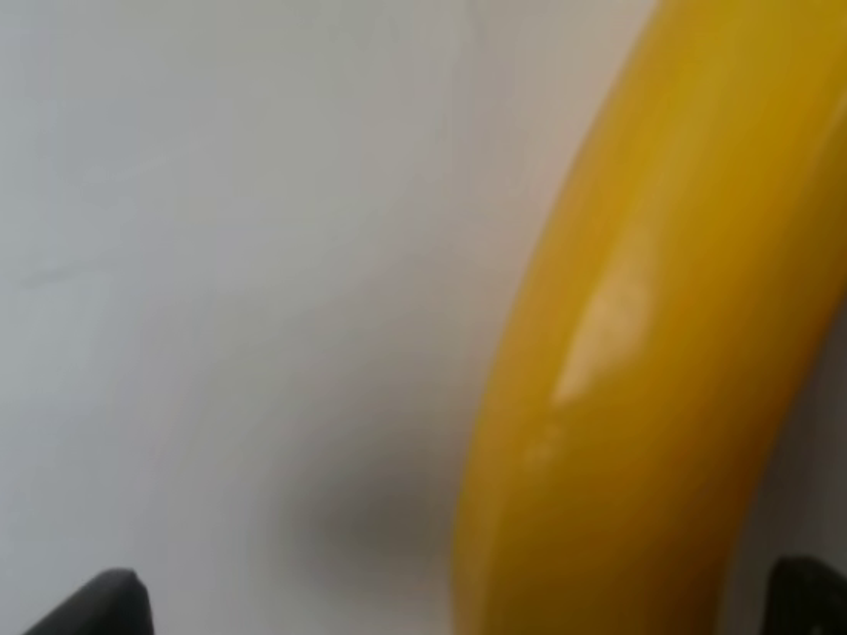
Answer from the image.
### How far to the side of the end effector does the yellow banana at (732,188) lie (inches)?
right by 1.4 in

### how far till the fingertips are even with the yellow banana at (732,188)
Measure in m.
about 0.011 m

